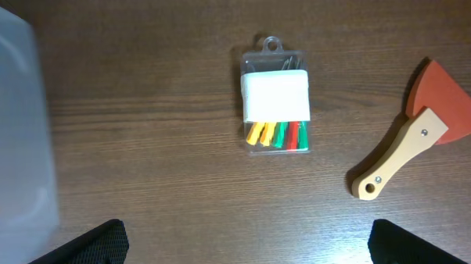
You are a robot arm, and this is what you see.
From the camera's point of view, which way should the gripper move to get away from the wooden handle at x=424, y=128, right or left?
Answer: left
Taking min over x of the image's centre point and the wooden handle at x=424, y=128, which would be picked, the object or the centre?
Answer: the centre
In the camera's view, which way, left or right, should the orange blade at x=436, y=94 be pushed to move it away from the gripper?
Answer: right
